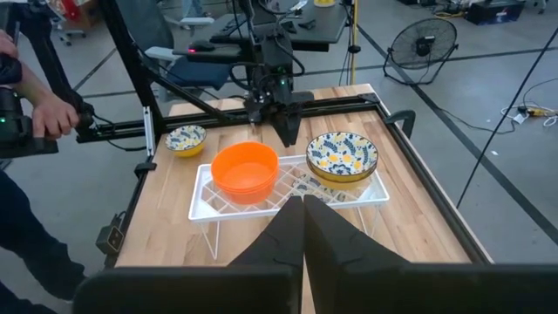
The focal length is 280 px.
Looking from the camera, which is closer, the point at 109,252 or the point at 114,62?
the point at 109,252

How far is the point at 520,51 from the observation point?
3.111 m

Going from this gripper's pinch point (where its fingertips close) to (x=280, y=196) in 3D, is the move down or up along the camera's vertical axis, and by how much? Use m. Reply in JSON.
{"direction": "down", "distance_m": 0.051}

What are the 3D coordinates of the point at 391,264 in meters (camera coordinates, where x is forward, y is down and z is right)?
(0.059, 0.022, 0.024)

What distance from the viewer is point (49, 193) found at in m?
1.963

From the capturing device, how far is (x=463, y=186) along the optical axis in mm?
1731

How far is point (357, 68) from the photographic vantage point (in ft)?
9.990

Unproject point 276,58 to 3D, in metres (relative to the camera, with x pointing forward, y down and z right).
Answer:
(0.556, -0.196, -0.002)

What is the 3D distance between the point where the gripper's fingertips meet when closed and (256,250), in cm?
4.7

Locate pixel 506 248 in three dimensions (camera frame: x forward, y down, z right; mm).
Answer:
(1417, 452, 1162)

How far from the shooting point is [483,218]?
1.558 metres

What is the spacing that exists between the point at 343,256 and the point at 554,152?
261.9 cm

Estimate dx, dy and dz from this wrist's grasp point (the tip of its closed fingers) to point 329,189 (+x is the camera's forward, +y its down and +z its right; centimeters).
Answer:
(38.8, 3.6, 8.0)

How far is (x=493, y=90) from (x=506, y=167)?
1.091 m

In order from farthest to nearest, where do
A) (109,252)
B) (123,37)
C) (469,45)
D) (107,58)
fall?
(107,58), (469,45), (123,37), (109,252)

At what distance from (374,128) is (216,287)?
90.2cm

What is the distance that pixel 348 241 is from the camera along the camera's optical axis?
0.070 meters

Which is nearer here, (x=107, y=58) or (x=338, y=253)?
(x=338, y=253)

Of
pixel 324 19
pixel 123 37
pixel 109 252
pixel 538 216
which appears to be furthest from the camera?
pixel 538 216

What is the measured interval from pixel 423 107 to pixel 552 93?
112.9 centimetres

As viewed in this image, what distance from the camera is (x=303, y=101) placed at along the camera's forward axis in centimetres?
58.2

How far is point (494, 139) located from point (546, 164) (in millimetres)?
328

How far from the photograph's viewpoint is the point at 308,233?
0.287 feet

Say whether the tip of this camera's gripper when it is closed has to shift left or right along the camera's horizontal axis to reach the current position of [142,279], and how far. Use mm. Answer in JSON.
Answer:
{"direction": "left", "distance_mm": 27}

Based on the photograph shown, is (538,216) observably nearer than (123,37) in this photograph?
No

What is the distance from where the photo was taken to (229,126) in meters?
0.937

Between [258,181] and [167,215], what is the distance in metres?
0.305
